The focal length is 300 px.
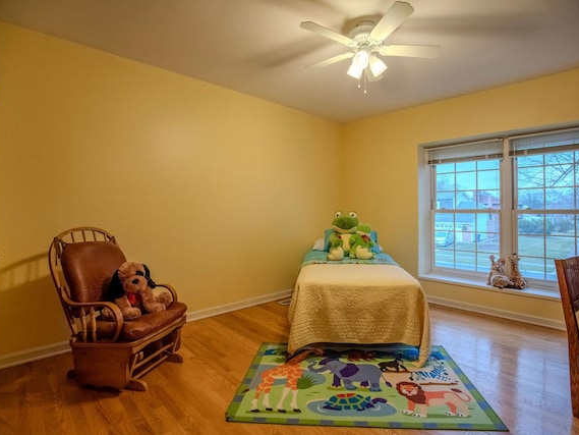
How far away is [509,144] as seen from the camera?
3.27 metres

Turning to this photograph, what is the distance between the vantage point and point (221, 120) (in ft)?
10.8

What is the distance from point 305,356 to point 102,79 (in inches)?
110

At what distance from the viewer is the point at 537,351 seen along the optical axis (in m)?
2.33

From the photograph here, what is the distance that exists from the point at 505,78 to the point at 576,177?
122 centimetres

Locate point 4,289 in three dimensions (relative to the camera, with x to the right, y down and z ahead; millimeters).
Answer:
(-2010, 512, 2187)

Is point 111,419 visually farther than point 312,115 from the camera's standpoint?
No

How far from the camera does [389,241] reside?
408 centimetres

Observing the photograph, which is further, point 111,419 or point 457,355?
point 457,355

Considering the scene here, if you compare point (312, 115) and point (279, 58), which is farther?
point (312, 115)

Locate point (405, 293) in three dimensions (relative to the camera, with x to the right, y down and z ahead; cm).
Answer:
(87, 57, 222)

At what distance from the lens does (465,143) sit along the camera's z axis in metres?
3.58

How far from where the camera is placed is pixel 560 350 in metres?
2.33

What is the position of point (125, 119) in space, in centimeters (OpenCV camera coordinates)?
(-143, -86, 268)

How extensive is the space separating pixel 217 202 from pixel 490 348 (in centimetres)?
286

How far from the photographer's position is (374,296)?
2.25 metres

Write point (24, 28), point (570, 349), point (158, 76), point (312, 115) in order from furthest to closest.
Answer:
point (312, 115) → point (158, 76) → point (24, 28) → point (570, 349)

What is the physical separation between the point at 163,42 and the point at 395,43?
1.84 meters

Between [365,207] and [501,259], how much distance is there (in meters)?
1.75

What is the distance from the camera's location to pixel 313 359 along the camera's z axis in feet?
7.44

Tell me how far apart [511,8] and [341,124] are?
9.24ft

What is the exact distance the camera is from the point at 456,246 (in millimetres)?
3777

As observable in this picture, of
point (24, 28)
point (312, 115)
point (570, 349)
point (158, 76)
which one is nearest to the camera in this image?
point (570, 349)
